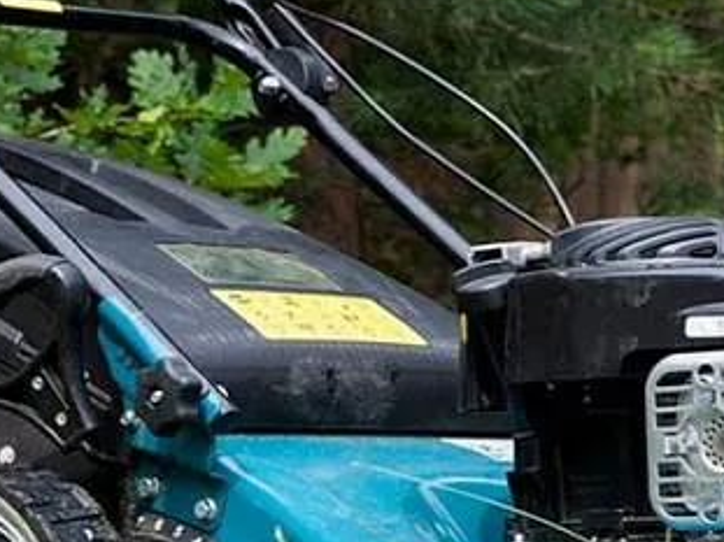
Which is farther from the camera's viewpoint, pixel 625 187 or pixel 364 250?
pixel 625 187

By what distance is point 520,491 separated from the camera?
18.6 feet

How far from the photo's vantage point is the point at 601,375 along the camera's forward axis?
533 cm

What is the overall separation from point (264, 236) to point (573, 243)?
3.90 ft

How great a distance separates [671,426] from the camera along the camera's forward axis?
5.22m

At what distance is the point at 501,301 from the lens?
5.59 metres

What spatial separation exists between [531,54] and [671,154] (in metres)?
0.74

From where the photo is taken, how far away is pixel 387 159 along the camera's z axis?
31.7 feet

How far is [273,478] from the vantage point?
5639mm

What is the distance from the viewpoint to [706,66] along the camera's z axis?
28.5ft

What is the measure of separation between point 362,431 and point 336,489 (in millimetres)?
377

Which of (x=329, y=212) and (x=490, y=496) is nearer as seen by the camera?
(x=490, y=496)

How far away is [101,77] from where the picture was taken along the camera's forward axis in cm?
1025

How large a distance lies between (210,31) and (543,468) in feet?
4.72

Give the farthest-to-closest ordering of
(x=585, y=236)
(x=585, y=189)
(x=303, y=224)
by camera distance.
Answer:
1. (x=585, y=189)
2. (x=303, y=224)
3. (x=585, y=236)

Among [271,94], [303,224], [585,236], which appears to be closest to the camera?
[585,236]

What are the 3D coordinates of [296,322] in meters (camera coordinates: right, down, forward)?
(-0.07, 0.05, 6.16)

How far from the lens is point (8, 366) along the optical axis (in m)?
5.93

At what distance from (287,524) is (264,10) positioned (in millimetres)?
1836

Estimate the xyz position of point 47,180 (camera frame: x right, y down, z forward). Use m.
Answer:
(-0.36, -0.10, 6.79)

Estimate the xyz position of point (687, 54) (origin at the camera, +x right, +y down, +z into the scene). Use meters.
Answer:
(0.46, -0.31, 8.44)

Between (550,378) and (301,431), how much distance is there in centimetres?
58

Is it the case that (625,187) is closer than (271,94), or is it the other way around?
(271,94)
